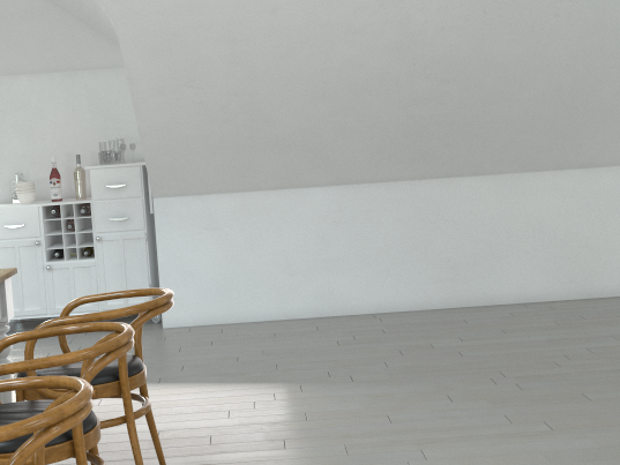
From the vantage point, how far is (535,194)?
282 inches

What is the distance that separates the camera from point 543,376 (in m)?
5.15

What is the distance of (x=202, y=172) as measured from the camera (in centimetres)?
679

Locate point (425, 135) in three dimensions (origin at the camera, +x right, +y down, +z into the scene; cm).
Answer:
(75, -63, 667)

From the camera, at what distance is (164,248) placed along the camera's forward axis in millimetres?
7044

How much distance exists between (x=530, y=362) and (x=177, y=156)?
103 inches

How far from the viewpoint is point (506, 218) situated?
7.17 metres

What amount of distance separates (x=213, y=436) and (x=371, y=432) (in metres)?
0.68

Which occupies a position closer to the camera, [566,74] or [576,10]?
[576,10]

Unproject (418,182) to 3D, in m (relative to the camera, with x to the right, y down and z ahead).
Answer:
(0.75, -0.34, 7.11)

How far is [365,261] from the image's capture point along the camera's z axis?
7139mm

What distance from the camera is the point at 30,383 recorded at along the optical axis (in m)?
2.53

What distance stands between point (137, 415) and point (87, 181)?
168 inches

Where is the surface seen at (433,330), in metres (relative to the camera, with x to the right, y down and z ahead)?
(0.77, 0.61, 6.46)

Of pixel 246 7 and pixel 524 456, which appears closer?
pixel 524 456

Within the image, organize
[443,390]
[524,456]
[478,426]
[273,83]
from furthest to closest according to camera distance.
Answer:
[273,83], [443,390], [478,426], [524,456]

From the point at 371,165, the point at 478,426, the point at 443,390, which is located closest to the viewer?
the point at 478,426

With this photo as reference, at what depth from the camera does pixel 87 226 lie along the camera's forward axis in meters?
7.71

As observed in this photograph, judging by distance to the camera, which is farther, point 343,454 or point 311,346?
point 311,346

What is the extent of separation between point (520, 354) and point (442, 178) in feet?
5.93

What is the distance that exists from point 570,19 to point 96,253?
140 inches

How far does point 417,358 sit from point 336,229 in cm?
162

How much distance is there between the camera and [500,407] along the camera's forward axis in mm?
4636
